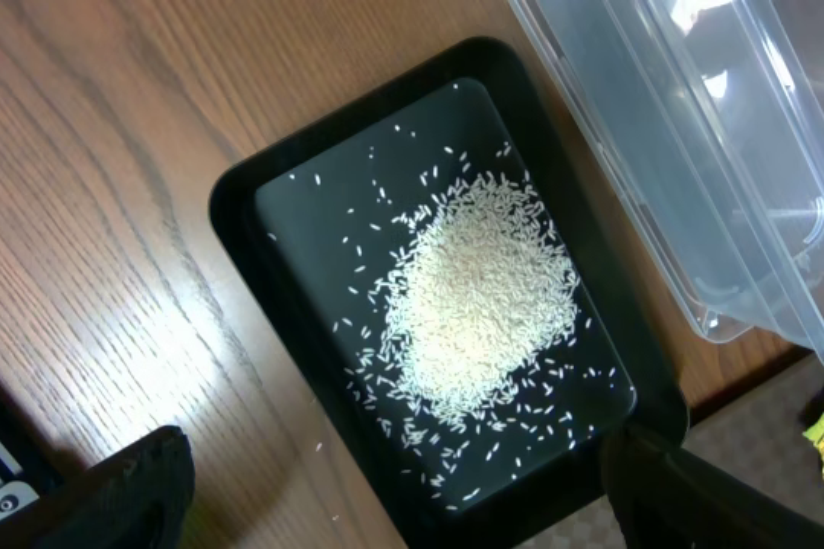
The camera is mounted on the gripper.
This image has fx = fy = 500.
[request] To point the jaws dead-on at the black tray located at [463, 101], how much should they move horizontally and vertically in the tool frame in cm?
[reply] 4.2 to the right, then 3.5 up
[request] If the gripper moves 36 centimetres in the direction it points, is it still short of the black tray located at [463, 101], or not? Yes or no?
[reply] no
